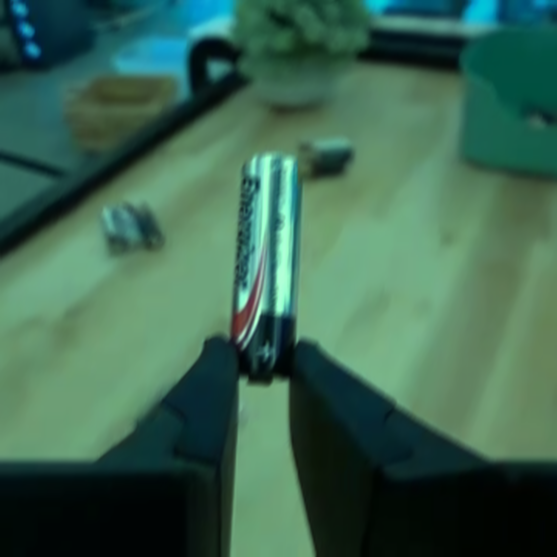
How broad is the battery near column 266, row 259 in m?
roughly 0.013 meters

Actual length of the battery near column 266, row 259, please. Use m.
roughly 0.049 meters

